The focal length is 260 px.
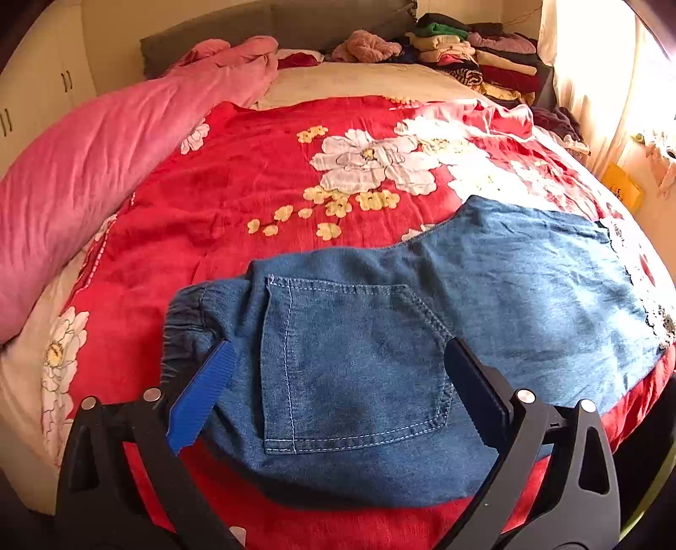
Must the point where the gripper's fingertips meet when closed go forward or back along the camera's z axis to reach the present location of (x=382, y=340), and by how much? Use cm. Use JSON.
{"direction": "forward", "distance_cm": 2.7}

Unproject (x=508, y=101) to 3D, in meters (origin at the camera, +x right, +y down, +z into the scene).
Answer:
(1.142, -1.126, 1.180)

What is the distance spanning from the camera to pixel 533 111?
1072 millimetres

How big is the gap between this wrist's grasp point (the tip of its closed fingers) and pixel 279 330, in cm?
3.2

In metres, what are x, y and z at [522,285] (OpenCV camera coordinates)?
(0.154, 0.013, 0.177)

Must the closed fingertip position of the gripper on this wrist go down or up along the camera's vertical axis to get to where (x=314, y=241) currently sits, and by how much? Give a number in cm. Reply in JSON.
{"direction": "up", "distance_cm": 6.0}

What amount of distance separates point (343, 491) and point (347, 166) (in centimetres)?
30.9

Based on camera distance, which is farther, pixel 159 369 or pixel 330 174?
pixel 330 174

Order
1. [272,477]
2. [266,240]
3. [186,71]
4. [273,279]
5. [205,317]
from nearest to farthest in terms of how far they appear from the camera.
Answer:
[272,477] → [205,317] → [273,279] → [266,240] → [186,71]

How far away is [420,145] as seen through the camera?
337mm

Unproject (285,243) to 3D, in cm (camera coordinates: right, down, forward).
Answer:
(-4.6, -2.4, 23.1)

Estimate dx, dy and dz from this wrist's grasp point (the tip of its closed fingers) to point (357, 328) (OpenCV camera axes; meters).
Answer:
(0.013, 0.002, 0.029)

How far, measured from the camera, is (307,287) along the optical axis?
0.160m

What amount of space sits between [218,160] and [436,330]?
33.2 cm

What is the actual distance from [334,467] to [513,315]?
16.0 cm

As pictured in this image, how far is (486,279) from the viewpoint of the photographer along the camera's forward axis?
18.0 cm

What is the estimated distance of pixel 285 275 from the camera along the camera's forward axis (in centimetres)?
15.9

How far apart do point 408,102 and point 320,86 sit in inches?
17.62

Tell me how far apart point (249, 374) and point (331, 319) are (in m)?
0.061

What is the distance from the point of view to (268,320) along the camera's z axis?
13.6 cm

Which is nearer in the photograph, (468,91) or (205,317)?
(205,317)

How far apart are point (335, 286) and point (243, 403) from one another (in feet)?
0.305

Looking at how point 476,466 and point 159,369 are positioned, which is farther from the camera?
point 159,369

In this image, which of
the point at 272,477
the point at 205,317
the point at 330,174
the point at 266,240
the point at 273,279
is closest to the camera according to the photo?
the point at 272,477

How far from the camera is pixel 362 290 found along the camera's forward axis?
0.571 ft

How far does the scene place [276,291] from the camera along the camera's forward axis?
0.146 m

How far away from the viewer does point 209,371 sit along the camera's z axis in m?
0.085
